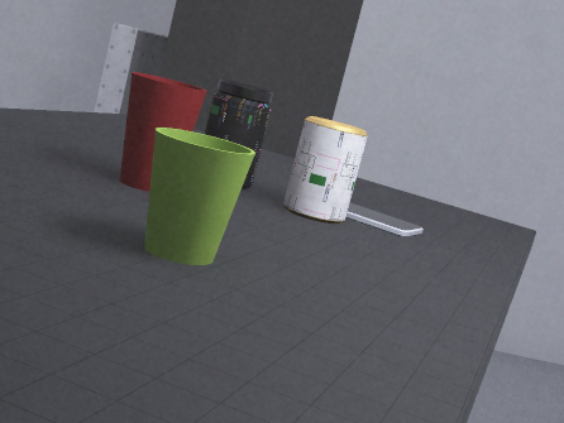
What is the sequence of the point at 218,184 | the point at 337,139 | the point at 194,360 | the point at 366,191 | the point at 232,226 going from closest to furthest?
the point at 194,360, the point at 218,184, the point at 232,226, the point at 337,139, the point at 366,191

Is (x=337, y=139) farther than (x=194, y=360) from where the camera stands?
Yes

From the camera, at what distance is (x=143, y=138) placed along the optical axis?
820 mm

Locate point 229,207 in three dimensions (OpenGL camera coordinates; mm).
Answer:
(-39, 3, -611)

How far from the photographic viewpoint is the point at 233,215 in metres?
0.824

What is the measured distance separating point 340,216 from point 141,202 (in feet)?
0.798

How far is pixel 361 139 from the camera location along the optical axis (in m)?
0.896

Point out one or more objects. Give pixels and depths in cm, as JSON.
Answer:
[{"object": "can", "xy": [325, 169], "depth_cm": 88.9}, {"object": "cup", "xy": [152, 114], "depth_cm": 81.2}]

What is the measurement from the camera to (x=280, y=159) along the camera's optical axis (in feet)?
4.482

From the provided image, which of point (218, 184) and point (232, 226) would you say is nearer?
point (218, 184)

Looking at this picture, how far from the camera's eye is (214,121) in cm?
95.9

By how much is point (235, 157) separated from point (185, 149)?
0.037 m

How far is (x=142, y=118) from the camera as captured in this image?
81.6 cm

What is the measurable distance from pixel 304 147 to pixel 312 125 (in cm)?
2.7

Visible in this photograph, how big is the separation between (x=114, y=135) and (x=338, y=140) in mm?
407

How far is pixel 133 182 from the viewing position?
0.834 metres

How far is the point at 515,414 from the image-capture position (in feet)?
9.013

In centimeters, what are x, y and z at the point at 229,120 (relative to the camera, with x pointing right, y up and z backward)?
(-6.1, 10.7, -94.9)
